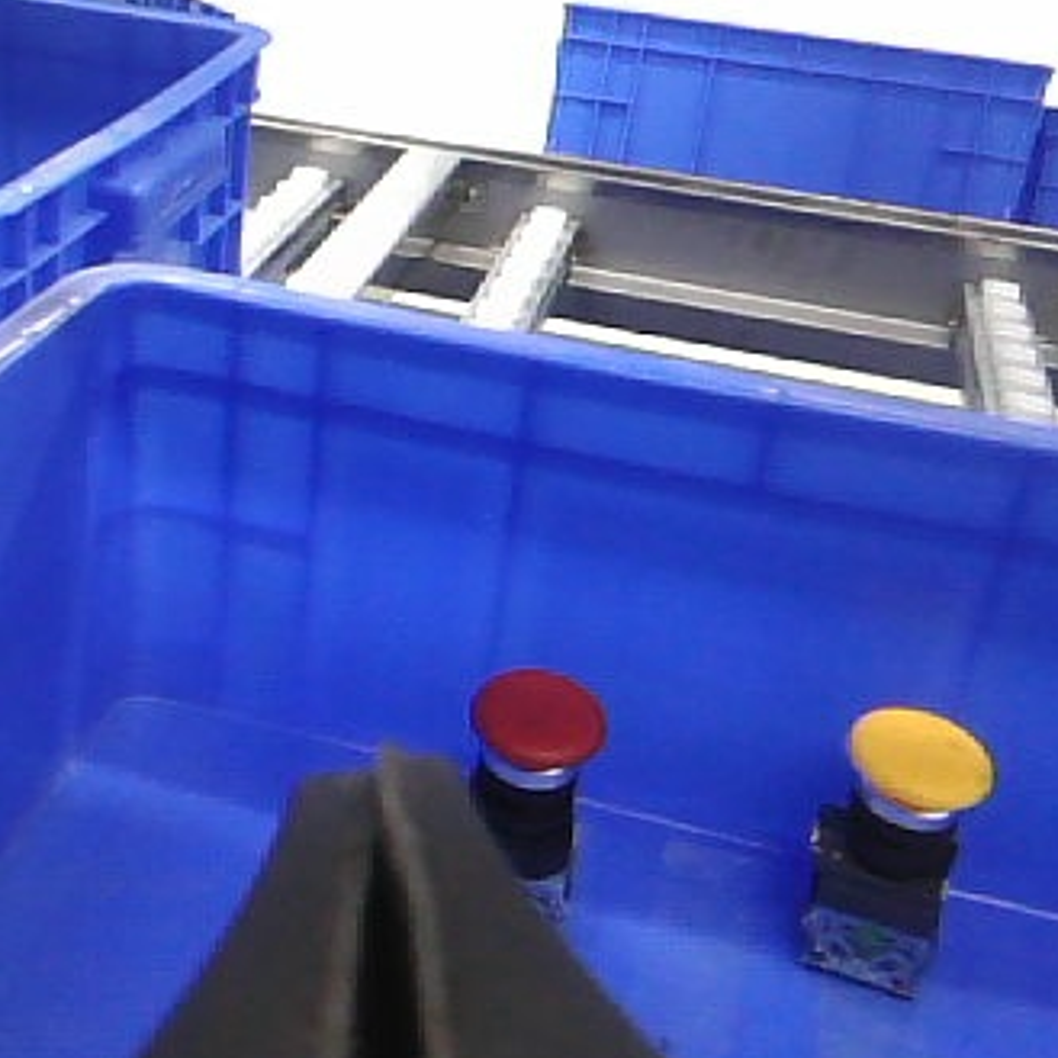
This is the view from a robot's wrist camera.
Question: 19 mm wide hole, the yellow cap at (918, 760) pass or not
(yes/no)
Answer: no

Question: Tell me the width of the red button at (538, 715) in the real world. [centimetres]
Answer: 3.6 cm

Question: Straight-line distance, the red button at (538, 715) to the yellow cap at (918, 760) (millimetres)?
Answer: 101 mm

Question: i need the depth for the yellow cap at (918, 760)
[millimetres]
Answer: 422 mm

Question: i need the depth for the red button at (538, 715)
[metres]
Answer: 0.432 m

